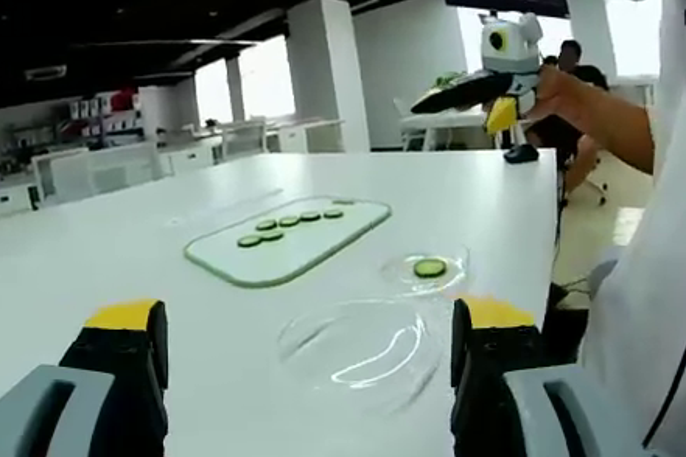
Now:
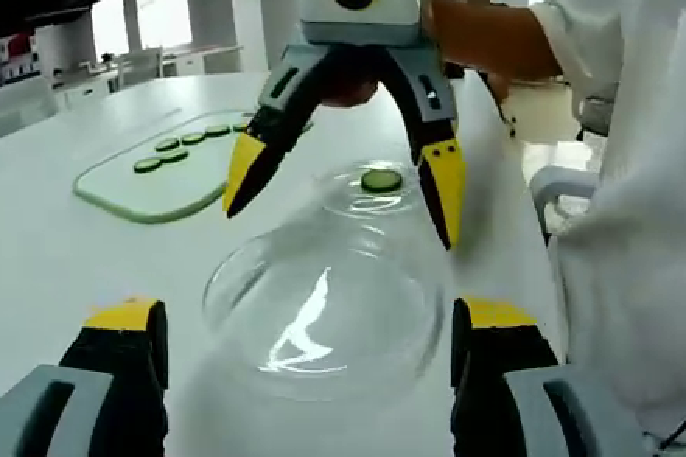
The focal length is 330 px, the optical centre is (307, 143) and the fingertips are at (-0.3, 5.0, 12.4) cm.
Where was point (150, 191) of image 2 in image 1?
[249, 263]
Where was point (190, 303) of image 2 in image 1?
[269, 345]
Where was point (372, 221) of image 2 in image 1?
[417, 300]
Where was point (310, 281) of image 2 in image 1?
[362, 339]
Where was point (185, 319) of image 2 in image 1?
[265, 363]
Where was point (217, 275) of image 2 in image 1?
[292, 328]
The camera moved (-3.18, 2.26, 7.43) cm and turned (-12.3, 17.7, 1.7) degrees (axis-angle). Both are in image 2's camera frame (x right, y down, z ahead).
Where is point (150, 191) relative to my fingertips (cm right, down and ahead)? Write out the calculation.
In image 1: (249, 263)
Lens distortion: too large to triangulate
Depth ≈ 27.3 cm
Right of the camera ≈ -14.3 cm
Down from the camera ≈ 4.4 cm
From the fingertips = (right, down, depth) − fingertips = (-14.3, 4.4, 27.3) − (-0.3, 5.0, 12.4) = (-14.0, -0.6, 14.9) cm
Would closing now pinch that exact spot? no
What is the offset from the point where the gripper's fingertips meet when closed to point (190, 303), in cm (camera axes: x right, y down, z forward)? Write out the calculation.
In image 1: (269, 345)
Lens distortion: too large to triangulate
Depth ≈ 15.5 cm
Right of the camera ≈ -6.3 cm
Down from the camera ≈ 8.7 cm
From the fingertips = (right, down, depth) − fingertips = (-6.3, 8.7, 15.5) − (-0.3, 5.0, 12.4) = (-6.0, 3.7, 3.1) cm
Would closing now pinch that exact spot? no
